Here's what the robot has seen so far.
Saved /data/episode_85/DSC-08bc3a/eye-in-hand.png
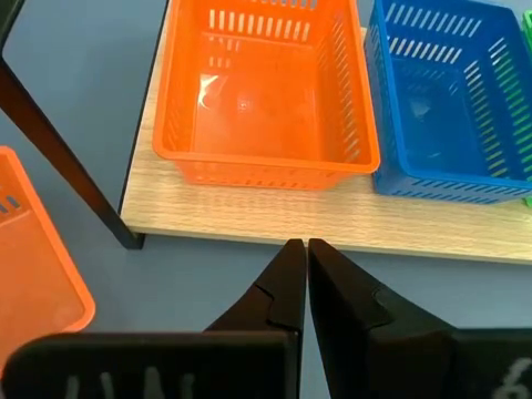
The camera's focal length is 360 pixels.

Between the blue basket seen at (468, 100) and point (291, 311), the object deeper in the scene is the blue basket seen at (468, 100).
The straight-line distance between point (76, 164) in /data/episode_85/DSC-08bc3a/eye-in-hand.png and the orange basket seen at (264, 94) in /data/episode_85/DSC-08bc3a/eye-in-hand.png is 0.157 meters.
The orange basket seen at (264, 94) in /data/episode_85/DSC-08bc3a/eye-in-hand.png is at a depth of 0.261 meters.
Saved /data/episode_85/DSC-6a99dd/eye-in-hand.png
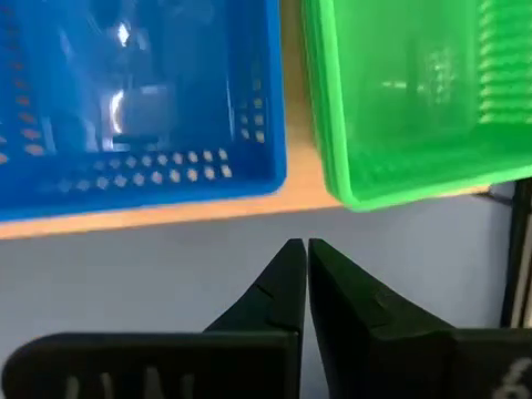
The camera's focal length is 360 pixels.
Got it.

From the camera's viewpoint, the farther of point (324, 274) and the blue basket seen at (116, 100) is the blue basket seen at (116, 100).
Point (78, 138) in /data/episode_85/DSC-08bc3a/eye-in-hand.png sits 0.271 meters from the camera.
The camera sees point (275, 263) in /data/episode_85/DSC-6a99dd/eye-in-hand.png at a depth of 0.087 meters.
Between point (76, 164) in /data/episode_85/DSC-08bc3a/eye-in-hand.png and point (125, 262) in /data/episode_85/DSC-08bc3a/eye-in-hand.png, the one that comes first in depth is point (76, 164) in /data/episode_85/DSC-08bc3a/eye-in-hand.png.
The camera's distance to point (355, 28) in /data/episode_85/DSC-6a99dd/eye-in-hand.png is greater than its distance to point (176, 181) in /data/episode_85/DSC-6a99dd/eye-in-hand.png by 0.041 meters.
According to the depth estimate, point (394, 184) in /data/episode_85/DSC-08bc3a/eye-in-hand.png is 0.207 meters from the camera.
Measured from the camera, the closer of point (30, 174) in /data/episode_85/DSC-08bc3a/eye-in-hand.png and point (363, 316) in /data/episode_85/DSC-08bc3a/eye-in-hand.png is point (363, 316) in /data/episode_85/DSC-08bc3a/eye-in-hand.png.
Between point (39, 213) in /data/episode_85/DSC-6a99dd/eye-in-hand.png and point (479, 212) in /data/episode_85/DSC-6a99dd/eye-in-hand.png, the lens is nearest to point (39, 213) in /data/episode_85/DSC-6a99dd/eye-in-hand.png.
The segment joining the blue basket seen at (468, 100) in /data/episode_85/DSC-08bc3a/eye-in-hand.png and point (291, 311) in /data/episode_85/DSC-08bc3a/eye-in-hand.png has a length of 0.289 meters.
